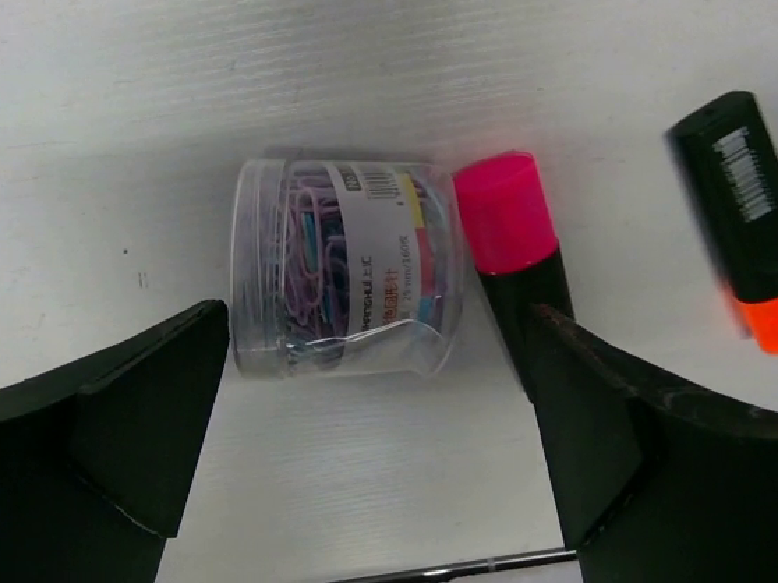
(1) Left or right of the claw is the orange highlighter at (x=745, y=209)?
Solution: Right
(2) Would the hand remain short of the orange highlighter at (x=745, y=209) following a 2cm forward move along its axis?
Solution: Yes
